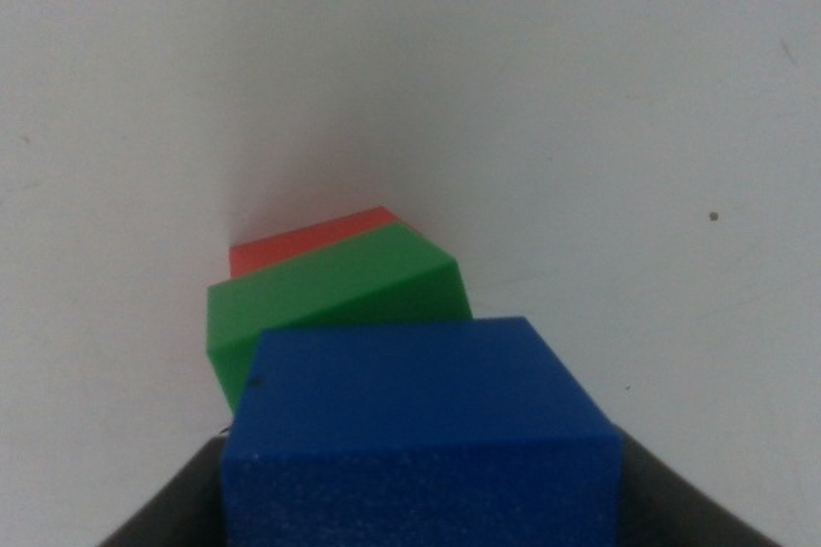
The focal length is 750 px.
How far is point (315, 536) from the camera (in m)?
0.10
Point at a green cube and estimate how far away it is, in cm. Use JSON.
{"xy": [382, 279], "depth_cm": 15.3}
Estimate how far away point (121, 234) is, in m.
0.21
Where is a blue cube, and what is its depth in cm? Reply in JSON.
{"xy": [422, 455], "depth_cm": 10.0}
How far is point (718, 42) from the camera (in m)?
0.26
